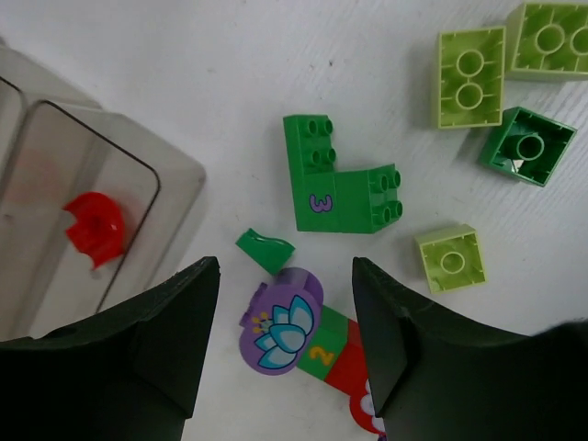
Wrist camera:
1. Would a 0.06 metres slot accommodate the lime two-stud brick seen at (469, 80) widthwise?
yes
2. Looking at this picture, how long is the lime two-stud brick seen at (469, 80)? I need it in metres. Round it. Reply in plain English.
Probably 0.05 metres.
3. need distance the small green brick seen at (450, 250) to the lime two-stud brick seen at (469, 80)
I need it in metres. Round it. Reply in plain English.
Approximately 0.09 metres.
